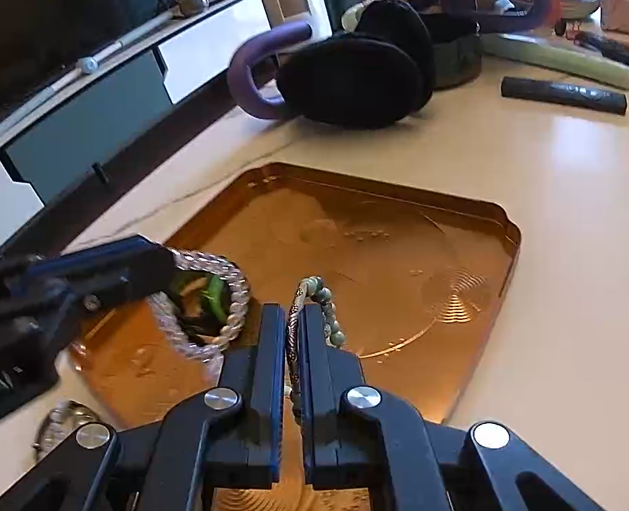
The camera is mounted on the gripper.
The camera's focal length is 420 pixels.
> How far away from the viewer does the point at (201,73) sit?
The depth is 135.4 centimeters.
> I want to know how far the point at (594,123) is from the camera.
Looks like 33.1 centimeters.
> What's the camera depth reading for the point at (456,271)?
About 26.1 centimeters from the camera.
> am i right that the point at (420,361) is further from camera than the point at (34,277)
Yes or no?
yes
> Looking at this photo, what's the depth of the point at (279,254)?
About 31.4 centimeters.
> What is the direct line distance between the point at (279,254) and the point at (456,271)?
13.1 centimeters
